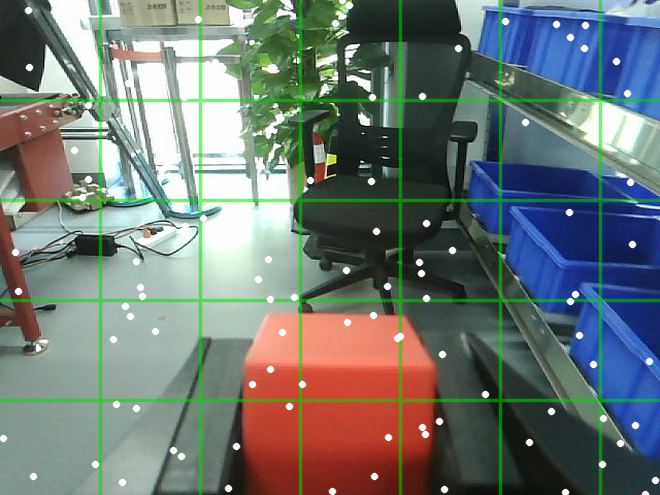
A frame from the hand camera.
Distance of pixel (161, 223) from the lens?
257.5 centimetres.

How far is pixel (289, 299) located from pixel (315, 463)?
188.7 centimetres.

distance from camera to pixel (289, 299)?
194.5 centimetres.

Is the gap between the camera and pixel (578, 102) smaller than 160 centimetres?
Yes.

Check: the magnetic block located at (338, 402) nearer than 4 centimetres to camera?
No.

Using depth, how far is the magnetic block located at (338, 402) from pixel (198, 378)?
2.5 centimetres.

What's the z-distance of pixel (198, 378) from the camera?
8.6 centimetres.

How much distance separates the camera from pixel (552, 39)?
119.7 centimetres.

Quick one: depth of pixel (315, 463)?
7.8 centimetres.

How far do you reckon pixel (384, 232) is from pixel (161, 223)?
147.7 centimetres.

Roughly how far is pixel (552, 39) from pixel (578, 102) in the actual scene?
25.2 centimetres.

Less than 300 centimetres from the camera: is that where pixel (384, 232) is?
Yes.

